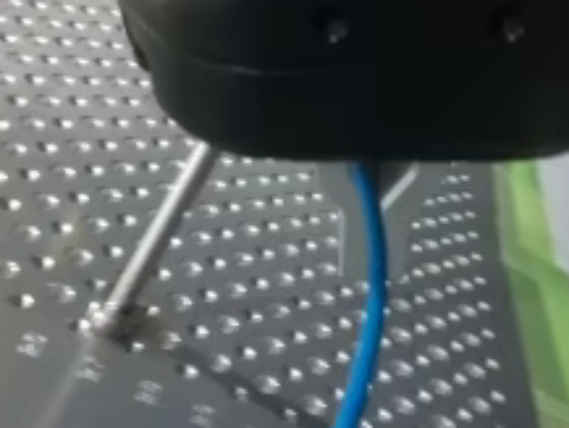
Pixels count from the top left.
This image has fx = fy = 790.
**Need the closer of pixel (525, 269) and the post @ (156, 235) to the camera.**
Looks like the post @ (156, 235).

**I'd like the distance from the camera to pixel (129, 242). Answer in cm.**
The depth is 31.3 cm.

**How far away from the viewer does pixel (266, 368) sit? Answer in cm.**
It's about 29.9 cm away.

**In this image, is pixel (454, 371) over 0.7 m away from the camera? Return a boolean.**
False

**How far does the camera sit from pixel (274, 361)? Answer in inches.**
The camera is 12.0 in from pixel (274, 361).

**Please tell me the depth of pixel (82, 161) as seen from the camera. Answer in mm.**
Its depth is about 333 mm.

